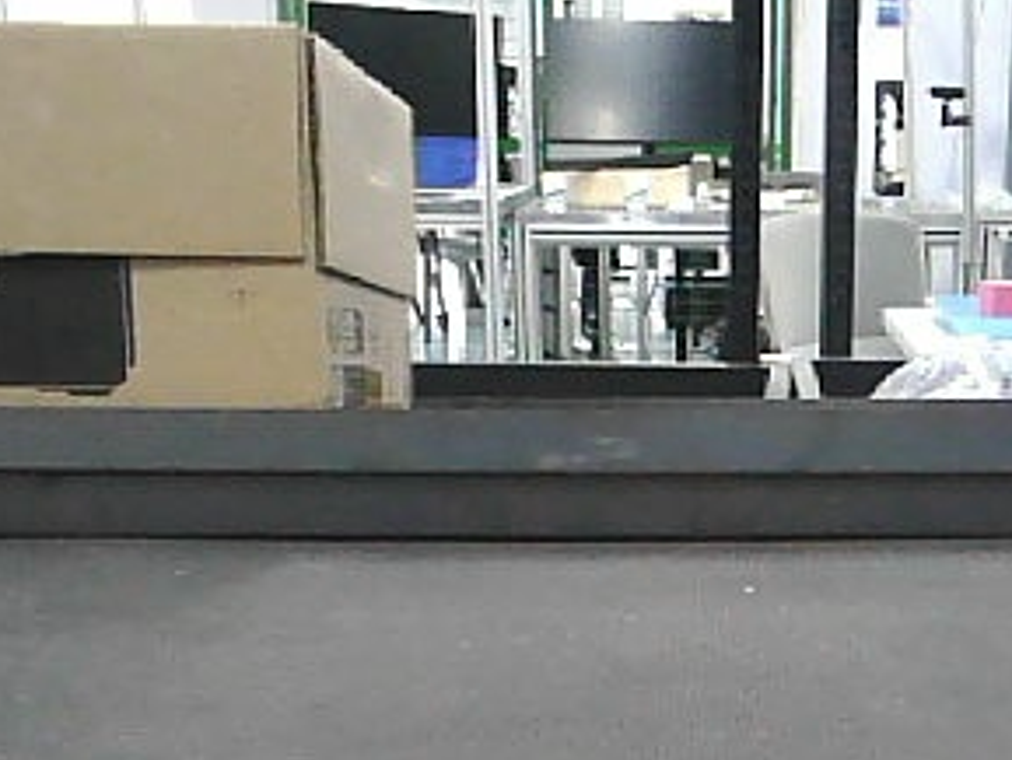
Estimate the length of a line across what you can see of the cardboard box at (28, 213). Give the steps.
Actual size: about 21.1 cm
Endpoints: (27, 399), (31, 25)
Size in the image = sqrt((31 - 27)^2 + (399 - 25)^2) = 374 px
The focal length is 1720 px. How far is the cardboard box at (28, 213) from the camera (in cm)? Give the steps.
Depth = focal length * actual size / size in the image = 1720 * 21.1 / 374 = 97.0 cm
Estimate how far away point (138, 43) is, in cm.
97.8
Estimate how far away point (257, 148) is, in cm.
99.1
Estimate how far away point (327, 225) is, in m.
1.022
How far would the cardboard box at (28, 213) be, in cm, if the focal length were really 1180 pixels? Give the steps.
Depth = focal length * actual size / size in the image = 1180 * 21.1 / 374 = 66.6 cm
